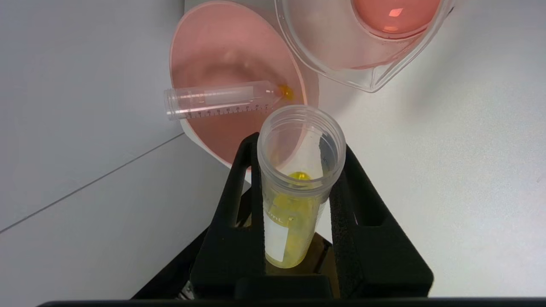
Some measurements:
pixel (289,67) camera range - 267 millimeters
pixel (190,200) camera range - 620 millimeters
pixel (56,102) camera range - 261 millimeters
pixel (27,104) camera range - 241 millimeters
pixel (502,52) camera range - 185 millimeters
pixel (206,119) camera range - 297 millimeters
pixel (71,226) distance from lens - 364 millimeters
